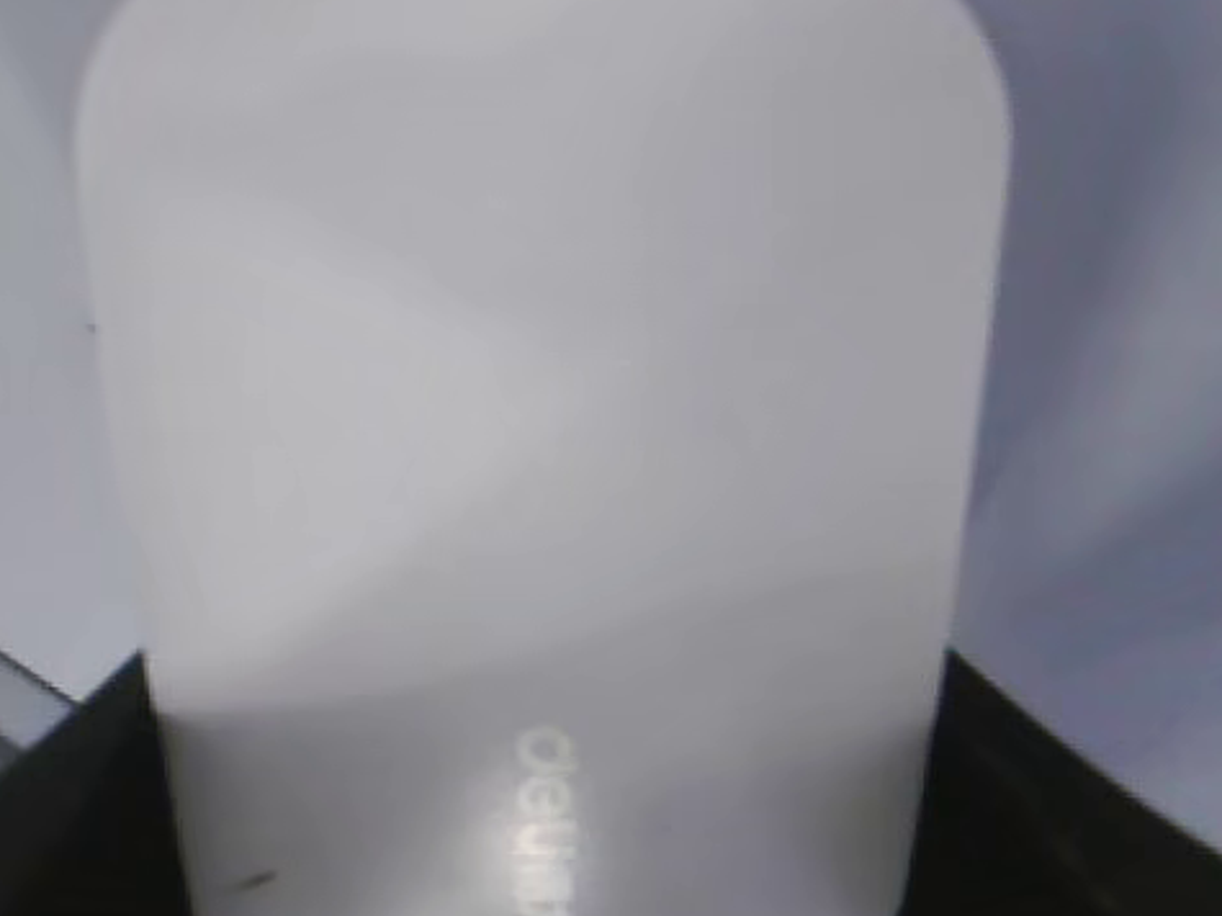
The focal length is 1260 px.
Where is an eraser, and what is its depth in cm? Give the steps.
Pixel: (549, 464)
Opposite edges: (127, 513), (963, 513)
Size in the image = 963 - 127 = 836 px
Actual size ≈ 6.0 cm
Depth = focal length · actual size / size in the image = 1260 · 6.0 / 836 = 9.0 cm
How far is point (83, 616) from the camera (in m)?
0.15
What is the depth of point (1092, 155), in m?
0.11
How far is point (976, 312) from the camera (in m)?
0.08
